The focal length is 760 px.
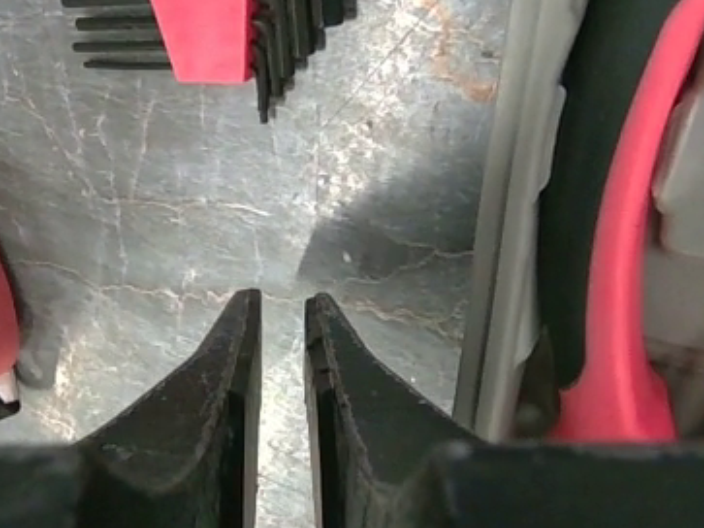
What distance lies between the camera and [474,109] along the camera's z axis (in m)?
0.136

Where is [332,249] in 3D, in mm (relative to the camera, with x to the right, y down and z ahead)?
(-4, -3, 157)

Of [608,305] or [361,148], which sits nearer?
[608,305]

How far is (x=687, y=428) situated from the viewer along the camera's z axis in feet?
0.441

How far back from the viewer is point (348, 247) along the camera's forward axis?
0.511 feet

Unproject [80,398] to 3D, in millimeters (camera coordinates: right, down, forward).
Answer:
(-75, 37, 205)

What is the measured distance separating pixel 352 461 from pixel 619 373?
6.0cm

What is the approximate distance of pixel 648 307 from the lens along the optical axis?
12.9cm

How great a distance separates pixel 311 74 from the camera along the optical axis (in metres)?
0.145

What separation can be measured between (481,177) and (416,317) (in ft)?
0.107

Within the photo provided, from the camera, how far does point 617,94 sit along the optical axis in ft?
0.334

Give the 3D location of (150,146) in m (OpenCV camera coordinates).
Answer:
(-0.045, -0.026, 0.165)

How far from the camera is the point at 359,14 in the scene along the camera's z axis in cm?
13.6

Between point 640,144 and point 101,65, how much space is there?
11.2 cm

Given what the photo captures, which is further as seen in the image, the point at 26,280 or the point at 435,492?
the point at 26,280

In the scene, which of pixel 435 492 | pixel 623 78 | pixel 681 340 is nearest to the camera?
pixel 435 492

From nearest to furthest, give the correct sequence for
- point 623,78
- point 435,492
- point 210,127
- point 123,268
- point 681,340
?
1. point 435,492
2. point 623,78
3. point 681,340
4. point 210,127
5. point 123,268

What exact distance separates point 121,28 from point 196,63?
0.022 meters

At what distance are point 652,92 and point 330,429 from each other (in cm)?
5.9

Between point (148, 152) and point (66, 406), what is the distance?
8.5 cm

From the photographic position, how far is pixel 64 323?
19.6 cm

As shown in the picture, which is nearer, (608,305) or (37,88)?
(608,305)

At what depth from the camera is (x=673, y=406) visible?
0.442 ft
